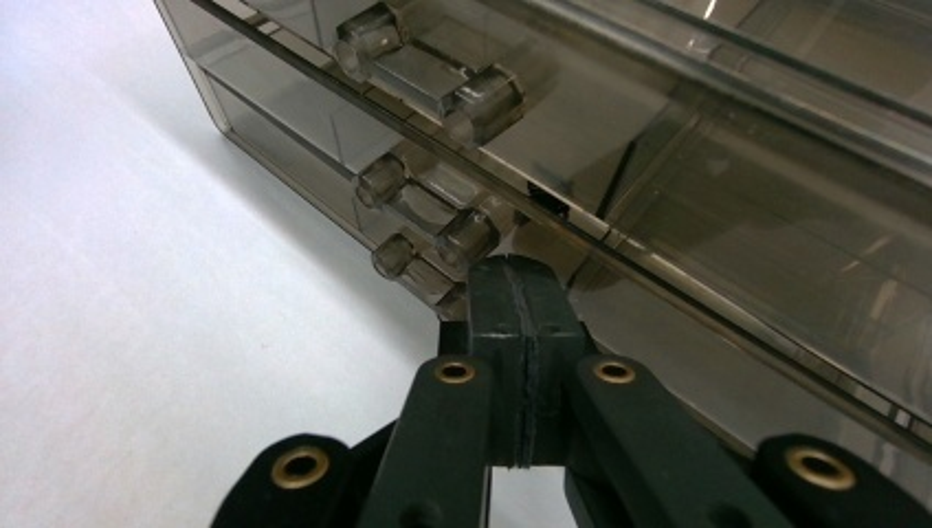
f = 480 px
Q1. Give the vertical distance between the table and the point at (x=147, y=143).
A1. 0.0 inches

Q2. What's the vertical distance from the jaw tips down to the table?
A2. 1.6 inches

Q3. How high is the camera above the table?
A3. 5.4 inches

